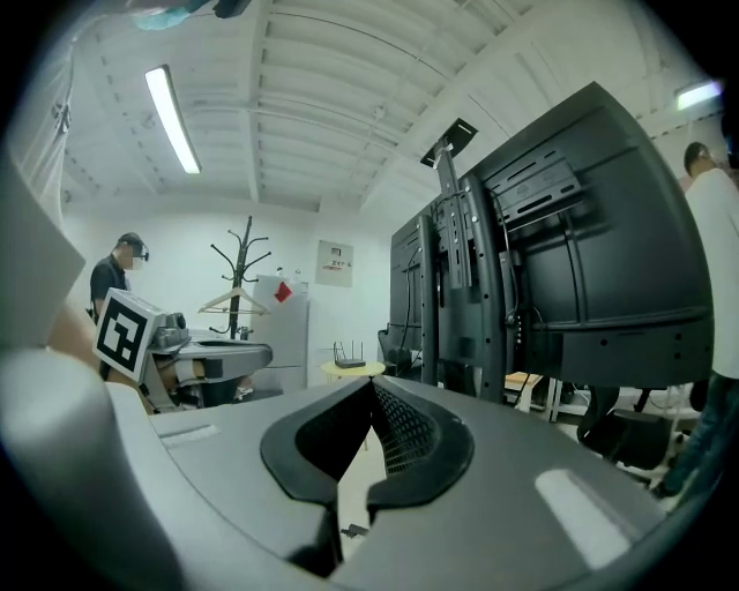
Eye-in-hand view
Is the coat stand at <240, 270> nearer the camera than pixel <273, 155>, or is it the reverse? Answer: Between the coat stand at <240, 270> and pixel <273, 155>, the one that comes first in depth is the coat stand at <240, 270>.
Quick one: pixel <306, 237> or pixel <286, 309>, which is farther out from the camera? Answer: Depth comparison of pixel <286, 309> and pixel <306, 237>: the farther is pixel <306, 237>.
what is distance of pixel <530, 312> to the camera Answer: The estimated depth of pixel <530, 312> from the camera is 32 cm.
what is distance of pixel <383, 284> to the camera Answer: Relative to the camera, pixel <383, 284> sits at a depth of 244 cm.
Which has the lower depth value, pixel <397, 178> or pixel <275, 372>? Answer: Comparing pixel <397, 178> and pixel <275, 372>, the smaller distance from the camera belongs to pixel <275, 372>.
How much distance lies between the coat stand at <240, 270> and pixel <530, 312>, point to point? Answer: The Euclidean distance from the coat stand at <240, 270> to pixel <530, 312> measures 130 cm.
